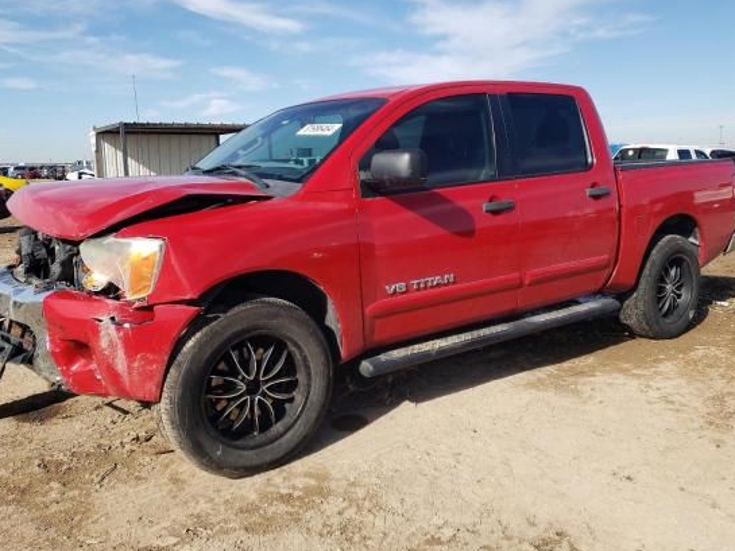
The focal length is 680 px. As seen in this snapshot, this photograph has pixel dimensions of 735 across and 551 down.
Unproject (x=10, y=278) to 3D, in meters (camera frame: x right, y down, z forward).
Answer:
(-1.98, 0.01, 3.79)

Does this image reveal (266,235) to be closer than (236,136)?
Yes

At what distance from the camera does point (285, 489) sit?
3.17 metres

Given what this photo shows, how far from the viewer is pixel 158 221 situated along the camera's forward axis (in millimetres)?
3084

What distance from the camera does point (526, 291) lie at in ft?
14.2

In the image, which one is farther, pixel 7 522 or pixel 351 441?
pixel 351 441

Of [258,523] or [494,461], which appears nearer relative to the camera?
[258,523]

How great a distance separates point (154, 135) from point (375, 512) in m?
15.4

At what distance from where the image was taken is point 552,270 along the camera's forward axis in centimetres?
441

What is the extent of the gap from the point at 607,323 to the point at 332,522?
3791 mm

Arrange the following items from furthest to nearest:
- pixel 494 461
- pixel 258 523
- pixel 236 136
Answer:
pixel 236 136 > pixel 494 461 > pixel 258 523

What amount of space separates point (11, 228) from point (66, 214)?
1564 cm

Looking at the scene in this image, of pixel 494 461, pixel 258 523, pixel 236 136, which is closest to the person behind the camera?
pixel 258 523

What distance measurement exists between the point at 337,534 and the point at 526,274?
2.15 meters

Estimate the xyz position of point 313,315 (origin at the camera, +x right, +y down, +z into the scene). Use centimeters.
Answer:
(-29, 22, 363)

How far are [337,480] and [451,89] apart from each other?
2351mm

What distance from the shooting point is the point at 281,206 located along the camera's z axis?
3330mm

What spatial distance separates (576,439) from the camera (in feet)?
11.9

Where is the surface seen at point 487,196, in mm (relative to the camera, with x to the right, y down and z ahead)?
(713, -473, 4033)

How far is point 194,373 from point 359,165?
1.37 m

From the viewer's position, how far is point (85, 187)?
11.5ft

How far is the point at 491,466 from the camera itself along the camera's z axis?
10.9 feet

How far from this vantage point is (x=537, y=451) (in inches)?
137
